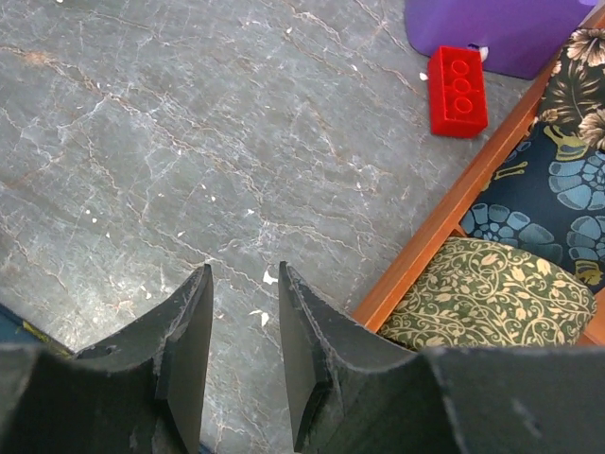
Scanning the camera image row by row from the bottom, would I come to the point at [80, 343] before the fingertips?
Yes.

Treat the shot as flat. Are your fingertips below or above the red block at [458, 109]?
Below.

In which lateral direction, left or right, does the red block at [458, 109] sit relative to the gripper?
Right!

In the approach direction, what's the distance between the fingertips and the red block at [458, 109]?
About 16.1 centimeters.

